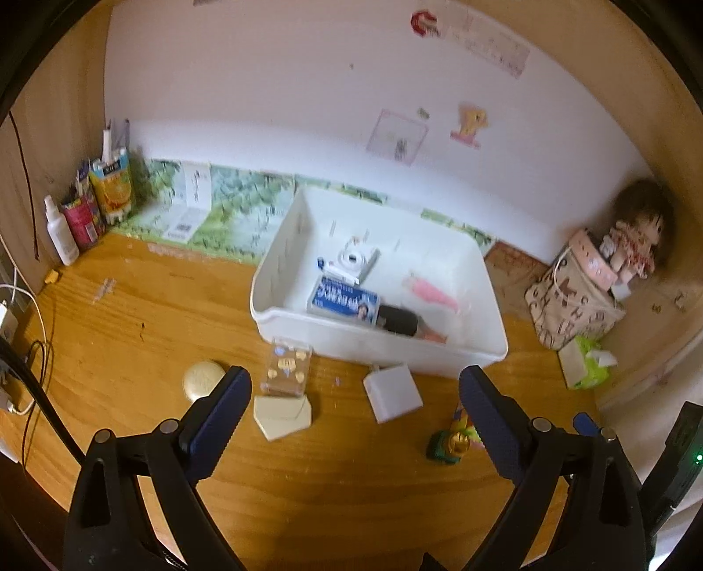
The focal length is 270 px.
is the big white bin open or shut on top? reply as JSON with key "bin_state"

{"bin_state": "open"}

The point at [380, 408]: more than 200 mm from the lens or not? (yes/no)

yes

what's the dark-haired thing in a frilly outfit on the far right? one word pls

Doll

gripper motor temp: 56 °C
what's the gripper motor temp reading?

56 °C

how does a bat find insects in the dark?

It uses echolocation, making high-pitched calls and listening for the echoes.

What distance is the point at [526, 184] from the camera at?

350 mm

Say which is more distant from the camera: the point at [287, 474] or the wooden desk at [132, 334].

the wooden desk at [132, 334]

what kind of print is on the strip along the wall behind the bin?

green leafy print

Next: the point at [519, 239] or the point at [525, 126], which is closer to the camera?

the point at [525, 126]

